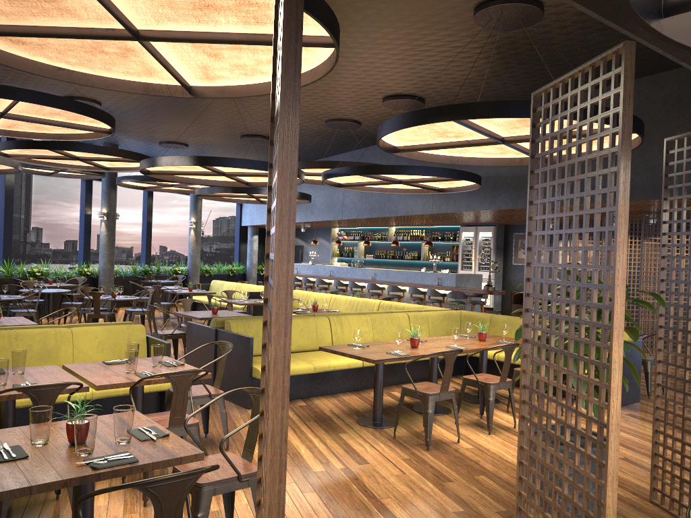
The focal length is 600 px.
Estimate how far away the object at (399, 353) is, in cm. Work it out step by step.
Edge pixels: (386, 352), (409, 355)
Physical size ≈ 23.2 cm
Size in pixels = √((409 − 386)² + (355 − 352)²) = 23 px
Distance from the camera = focal length × physical size / size in pixels = 600 × 23.2 / 23 = 605.2 cm
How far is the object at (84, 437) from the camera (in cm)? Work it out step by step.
Edge pixels: (85, 413), (85, 456)
Physical size ≈ 20.2 cm
Size in pixels = 456 − 413 = 43 px
Distance from the camera = focal length × physical size / size in pixels = 600 × 20.2 / 43 = 281.9 cm
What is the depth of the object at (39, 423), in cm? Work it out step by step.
Edge pixels: (41, 405), (41, 446)
Physical size ≈ 19.9 cm
Size in pixels = 446 − 405 = 41 px
Distance from the camera = focal length × physical size / size in pixels = 600 × 19.9 / 41 = 291.2 cm
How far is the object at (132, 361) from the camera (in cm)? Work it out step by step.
Edge pixels: (131, 349), (131, 373)
Physical size ≈ 19.0 cm
Size in pixels = 373 − 349 = 24 px
Distance from the camera = focal length × physical size / size in pixels = 600 × 19.0 / 24 = 475.0 cm
